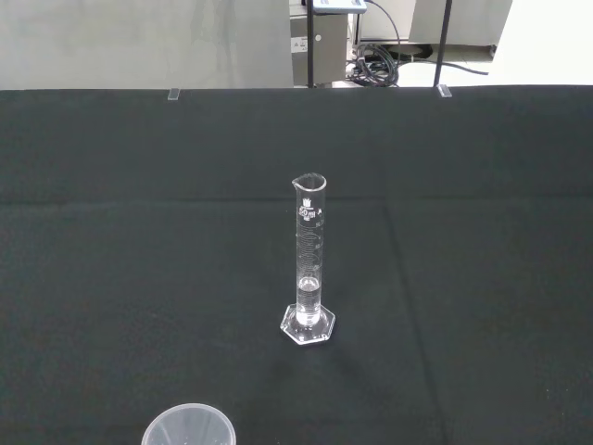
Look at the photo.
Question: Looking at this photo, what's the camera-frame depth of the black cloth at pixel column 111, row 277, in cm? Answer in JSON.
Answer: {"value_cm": 68.5}

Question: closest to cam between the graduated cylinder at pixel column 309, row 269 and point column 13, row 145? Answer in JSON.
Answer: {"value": "graduated cylinder at pixel column 309, row 269"}

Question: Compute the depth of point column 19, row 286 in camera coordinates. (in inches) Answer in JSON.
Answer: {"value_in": 26.5}

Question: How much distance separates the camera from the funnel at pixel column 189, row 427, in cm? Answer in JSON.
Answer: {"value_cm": 46.7}

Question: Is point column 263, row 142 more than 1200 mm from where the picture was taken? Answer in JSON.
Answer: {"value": false}

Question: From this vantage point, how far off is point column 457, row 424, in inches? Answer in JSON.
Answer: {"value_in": 21.4}

